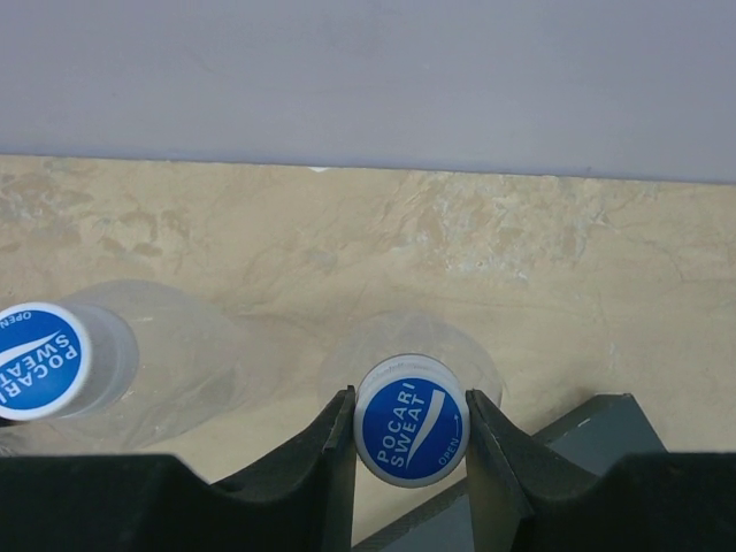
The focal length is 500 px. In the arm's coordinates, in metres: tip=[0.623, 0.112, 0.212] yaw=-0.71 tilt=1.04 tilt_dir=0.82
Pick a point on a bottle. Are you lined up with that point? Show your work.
Bottle: at (409, 361)
Where the gripper would land if lowered vertically: (412, 405)
Offset right in the image ≈ -0.002 m
Offset up in the image ≈ 0.009 m
Image right, in the arm's axes = (cos(yaw), sin(yaw)) = (cos(-0.71), sin(-0.71)) = (0.758, -0.652)
Image up, in the arm's axes = (-sin(yaw), cos(yaw)) = (0.652, 0.758)
Move = offset right × image right + offset up × image up = -0.002 × (0.758, -0.652) + 0.009 × (0.652, 0.758) = (0.004, 0.008) m
Target = tip + move = (0.623, 0.112) + (0.004, 0.008) = (0.627, 0.120) m
Distance to move = √(0.004² + 0.008²) = 0.009 m
Lined up (within 0.02 m)? 0.009 < 0.02, so yes
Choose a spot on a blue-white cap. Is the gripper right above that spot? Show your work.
Blue-white cap: at (409, 411)
Where the gripper would land if lowered vertically: (412, 405)
Offset right in the image ≈ -0.002 m
Offset up in the image ≈ -0.003 m
Image right, in the arm's axes = (cos(yaw), sin(yaw)) = (cos(-0.71), sin(-0.71)) = (0.758, -0.652)
Image up, in the arm's axes = (-sin(yaw), cos(yaw)) = (0.652, 0.758)
Move = offset right × image right + offset up × image up = -0.002 × (0.758, -0.652) + (-0.003) × (0.652, 0.758) = (-0.003, -0.001) m
Target = tip + move = (0.623, 0.112) + (-0.003, -0.001) = (0.620, 0.111) m
Distance to move = √((-0.003)² + (-0.001)²) = 0.003 m
Lined up (within 0.02 m)? 0.003 < 0.02, so yes
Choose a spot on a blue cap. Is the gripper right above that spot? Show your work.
Blue cap: at (27, 365)
Where the gripper would land if lowered vertically: (412, 405)
Offset right in the image ≈ -0.095 m
Offset up in the image ≈ 0.008 m
Image right, in the arm's axes = (cos(yaw), sin(yaw)) = (cos(-0.71), sin(-0.71)) = (0.758, -0.652)
Image up, in the arm's axes = (-sin(yaw), cos(yaw)) = (0.652, 0.758)
Move = offset right × image right + offset up × image up = -0.095 × (0.758, -0.652) + 0.008 × (0.652, 0.758) = (-0.067, 0.068) m
Target = tip + move = (0.623, 0.112) + (-0.067, 0.068) = (0.556, 0.180) m
Distance to move = √((-0.067)² + 0.068²) = 0.095 m
Lined up (within 0.02 m)? 0.095 ≥ 0.02, so no
